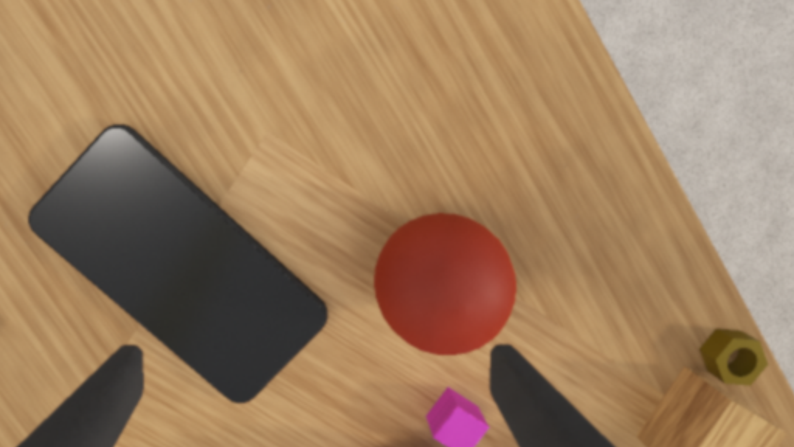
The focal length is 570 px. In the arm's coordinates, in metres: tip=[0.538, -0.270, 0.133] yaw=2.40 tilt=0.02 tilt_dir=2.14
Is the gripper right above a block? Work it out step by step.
Block: at (456, 422)
Spot straight below the gripper: (312, 227)
Offset right in the image ≈ 0.074 m
Offset up in the image ≈ -0.099 m
Image right, in the arm's axes = (cos(yaw), sin(yaw)) = (cos(2.40), sin(2.40)) = (-0.737, 0.675)
Image up, in the arm's axes = (-sin(yaw), cos(yaw)) = (-0.675, -0.737)
Move = offset right × image right + offset up × image up = 0.074 × (-0.737, 0.675) + (-0.099) × (-0.675, -0.737) = (0.012, 0.123) m
Target = tip + move = (0.538, -0.270) + (0.012, 0.123) = (0.550, -0.147) m
Length of the move = √(0.012² + 0.123²) = 0.124 m
Lined up (within 0.02 m)? 0.124 ≥ 0.02, so no
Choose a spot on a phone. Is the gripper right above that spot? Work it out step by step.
Phone: at (177, 264)
Spot straight below the gripper: (312, 227)
Offset right in the image ≈ -0.070 m
Offset up in the image ≈ -0.017 m
Image right, in the arm's axes = (cos(yaw), sin(yaw)) = (cos(2.40), sin(2.40)) = (-0.737, 0.675)
Image up, in the arm's axes = (-sin(yaw), cos(yaw)) = (-0.675, -0.737)
Move = offset right × image right + offset up × image up = -0.070 × (-0.737, 0.675) + (-0.017) × (-0.675, -0.737) = (0.063, -0.035) m
Target = tip + move = (0.538, -0.270) + (0.063, -0.035) = (0.601, -0.305) m
Length of the move = √(0.063² + (-0.035)²) = 0.072 m
Lined up (within 0.02 m)? 0.072 ≥ 0.02, so no
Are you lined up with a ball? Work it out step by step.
Ball: at (445, 284)
Spot straight below the gripper: (312, 227)
Offset right in the image ≈ 0.056 m
Offset up in the image ≈ -0.009 m
Image right, in the arm's axes = (cos(yaw), sin(yaw)) = (cos(2.40), sin(2.40)) = (-0.737, 0.675)
Image up, in the arm's axes = (-sin(yaw), cos(yaw)) = (-0.675, -0.737)
Move = offset right × image right + offset up × image up = 0.056 × (-0.737, 0.675) + (-0.009) × (-0.675, -0.737) = (-0.035, 0.044) m
Target = tip + move = (0.538, -0.270) + (-0.035, 0.044) = (0.503, -0.226) m
Length of the move = √((-0.035)² + 0.044²) = 0.056 m
Lined up (within 0.02 m)? 0.056 ≥ 0.02, so no
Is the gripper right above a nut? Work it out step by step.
Nut: at (743, 360)
Spot straight below the gripper: (312, 227)
Offset right in the image ≈ 0.238 m
Offset up in the image ≈ -0.075 m
Image right, in the arm's axes = (cos(yaw), sin(yaw)) = (cos(2.40), sin(2.40)) = (-0.737, 0.675)
Image up, in the arm's axes = (-sin(yaw), cos(yaw)) = (-0.675, -0.737)
Move = offset right × image right + offset up × image up = 0.238 × (-0.737, 0.675) + (-0.075) × (-0.675, -0.737) = (-0.125, 0.216) m
Target = tip + move = (0.538, -0.270) + (-0.125, 0.216) = (0.413, -0.054) m
Length of the move = √((-0.125)² + 0.216²) = 0.250 m
Lined up (within 0.02 m)? 0.250 ≥ 0.02, so no
